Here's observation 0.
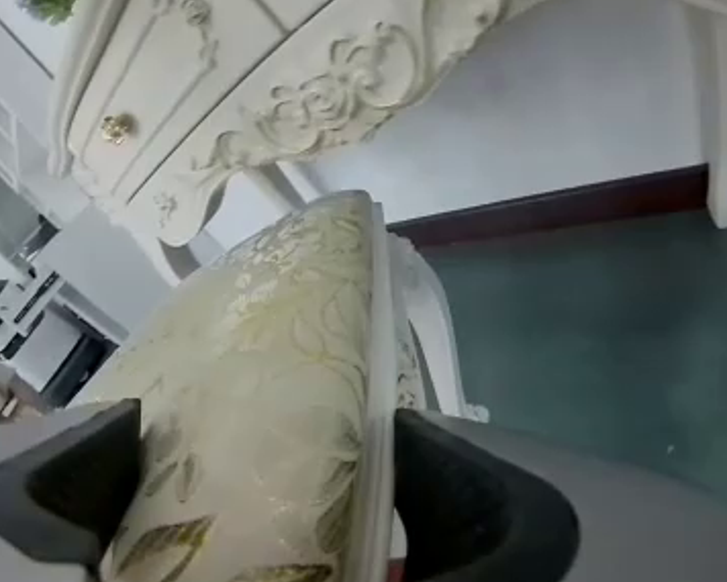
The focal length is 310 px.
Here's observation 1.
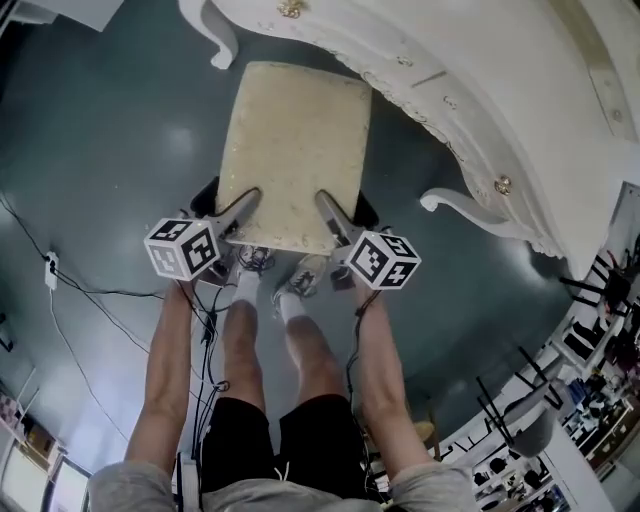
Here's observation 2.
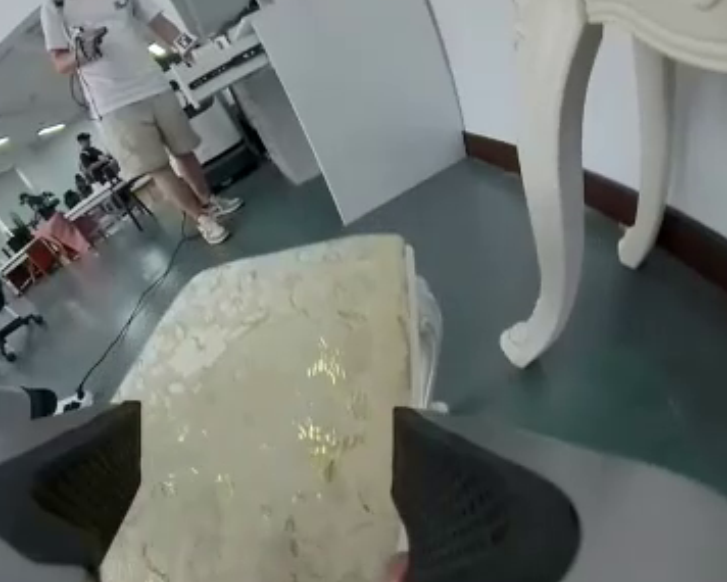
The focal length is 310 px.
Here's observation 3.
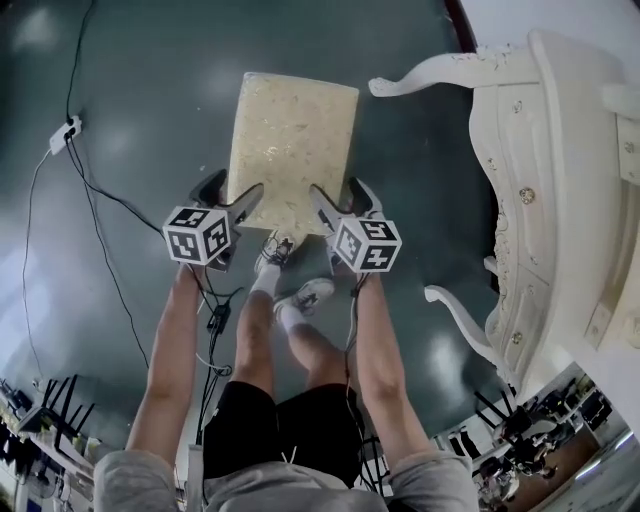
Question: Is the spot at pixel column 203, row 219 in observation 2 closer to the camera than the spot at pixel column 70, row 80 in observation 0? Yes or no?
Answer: no

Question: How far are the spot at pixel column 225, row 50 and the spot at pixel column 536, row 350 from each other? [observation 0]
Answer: around 0.679 m

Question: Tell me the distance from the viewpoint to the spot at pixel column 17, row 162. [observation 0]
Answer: around 0.840 m

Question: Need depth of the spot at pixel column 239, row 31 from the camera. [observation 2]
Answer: around 0.667 m

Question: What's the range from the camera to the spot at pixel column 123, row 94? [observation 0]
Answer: around 0.195 m

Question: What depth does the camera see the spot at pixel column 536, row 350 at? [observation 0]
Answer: around 0.607 m

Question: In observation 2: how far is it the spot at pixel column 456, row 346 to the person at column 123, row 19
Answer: around 1.659 m

